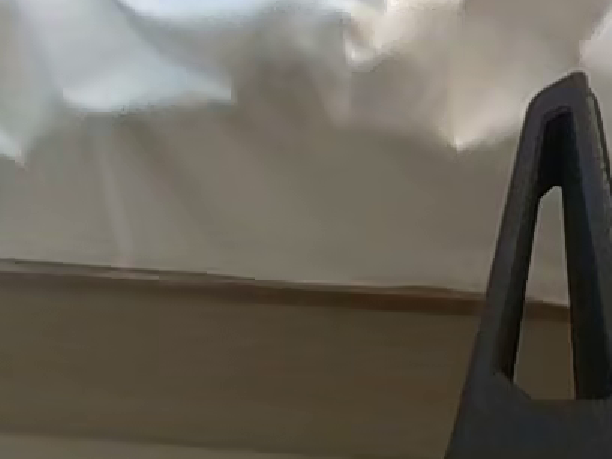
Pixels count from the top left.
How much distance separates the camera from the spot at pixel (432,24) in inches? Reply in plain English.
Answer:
It's about 17.5 inches away.
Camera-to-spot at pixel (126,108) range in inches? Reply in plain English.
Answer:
Roughly 21.9 inches from the viewpoint.
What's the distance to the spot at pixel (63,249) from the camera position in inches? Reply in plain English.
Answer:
Approximately 30.9 inches.
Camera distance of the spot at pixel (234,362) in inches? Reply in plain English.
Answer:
Estimated at 36.7 inches.
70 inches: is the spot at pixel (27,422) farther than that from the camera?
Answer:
no
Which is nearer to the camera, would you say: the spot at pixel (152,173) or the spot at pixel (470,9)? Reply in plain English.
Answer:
The spot at pixel (470,9) sits closer.
